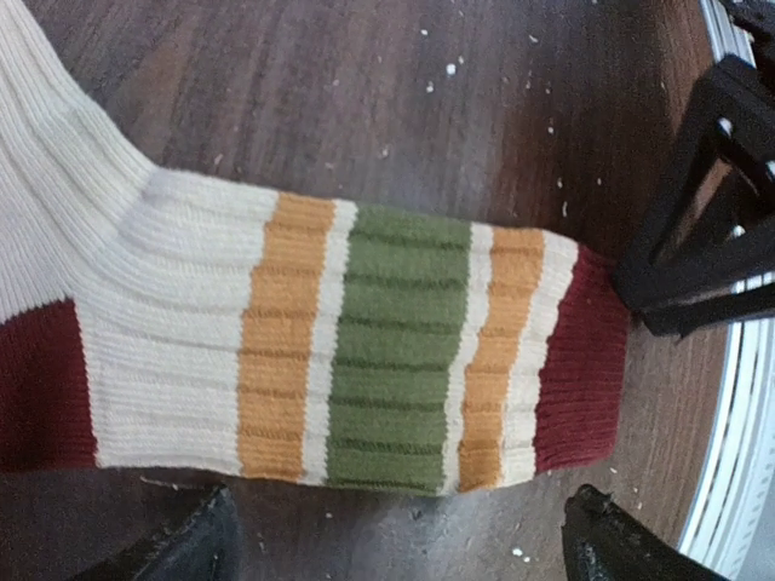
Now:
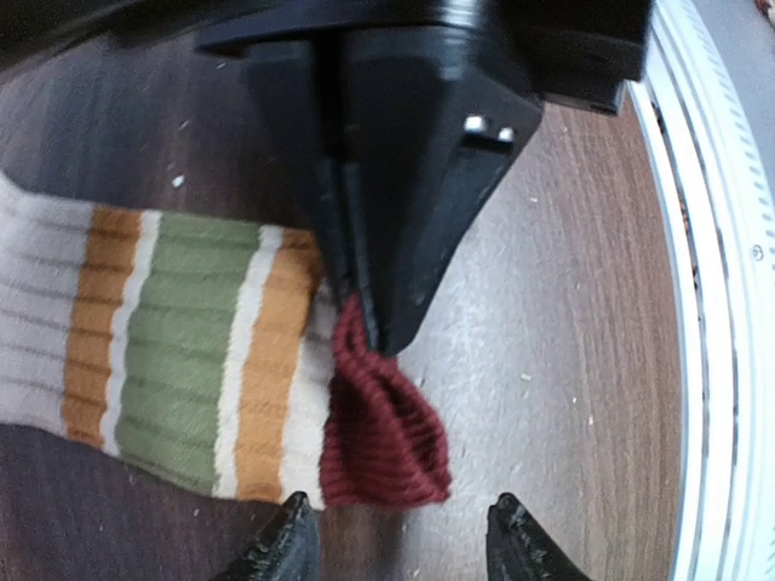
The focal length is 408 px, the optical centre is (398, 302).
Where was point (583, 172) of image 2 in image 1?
hidden
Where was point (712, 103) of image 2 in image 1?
out of view
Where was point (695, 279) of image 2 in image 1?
[732, 397]
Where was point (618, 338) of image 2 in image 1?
[674, 443]
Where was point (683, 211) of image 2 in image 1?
[741, 338]
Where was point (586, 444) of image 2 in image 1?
hidden
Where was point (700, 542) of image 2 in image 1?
out of view
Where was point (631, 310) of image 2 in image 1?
[688, 421]
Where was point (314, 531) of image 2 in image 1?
on the gripper
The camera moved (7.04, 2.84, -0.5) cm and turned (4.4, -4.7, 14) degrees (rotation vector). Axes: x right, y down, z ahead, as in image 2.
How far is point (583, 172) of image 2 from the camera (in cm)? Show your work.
In image 1: hidden, so can't triangulate
Estimated depth: about 15.2 cm
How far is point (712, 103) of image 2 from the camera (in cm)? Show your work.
In image 1: out of view, so can't triangulate
Estimated depth: about 18.9 cm
